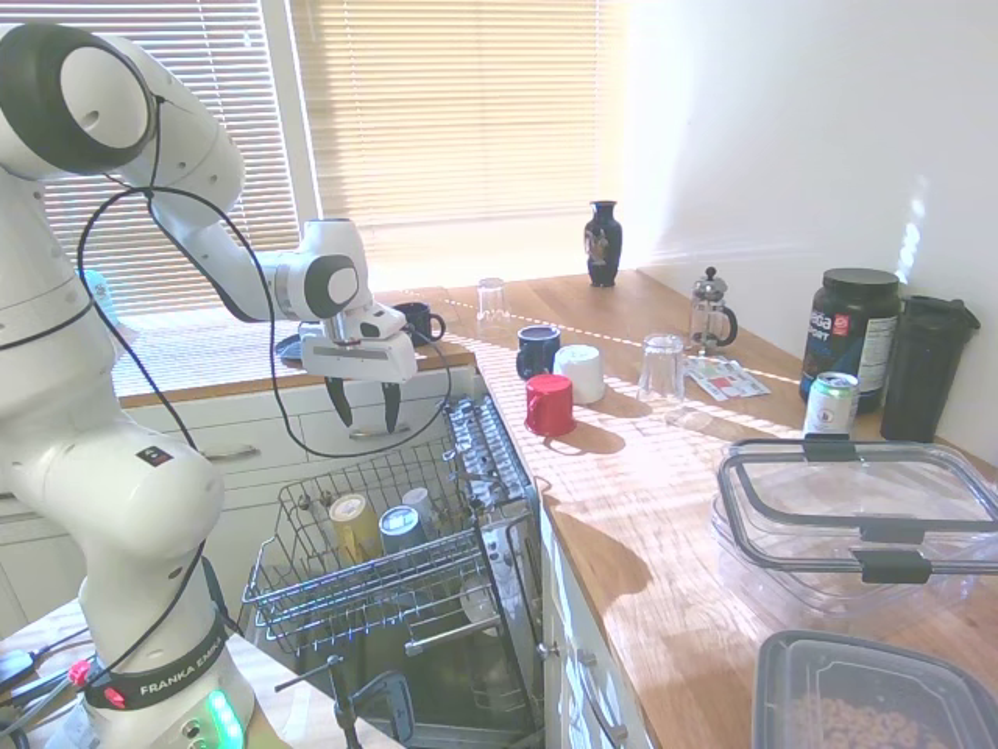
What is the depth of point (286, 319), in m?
0.852
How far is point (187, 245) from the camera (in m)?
0.742
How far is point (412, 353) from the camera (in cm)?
95.9
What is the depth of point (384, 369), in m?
0.955
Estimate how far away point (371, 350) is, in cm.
95.3
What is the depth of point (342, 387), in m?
1.026
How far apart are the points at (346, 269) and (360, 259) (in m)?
0.065
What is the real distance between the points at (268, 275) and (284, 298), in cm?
3.9
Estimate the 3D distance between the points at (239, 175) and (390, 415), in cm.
45.8
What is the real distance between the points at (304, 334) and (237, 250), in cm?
19.3
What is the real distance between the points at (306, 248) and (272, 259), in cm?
4.8
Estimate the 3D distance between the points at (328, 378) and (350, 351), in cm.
8.0
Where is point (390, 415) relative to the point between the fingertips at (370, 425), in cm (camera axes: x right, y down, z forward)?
4.2, -1.9, -4.1
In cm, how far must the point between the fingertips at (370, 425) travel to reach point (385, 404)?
6.9
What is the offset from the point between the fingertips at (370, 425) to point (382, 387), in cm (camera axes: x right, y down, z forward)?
3.2, -6.5, -5.9
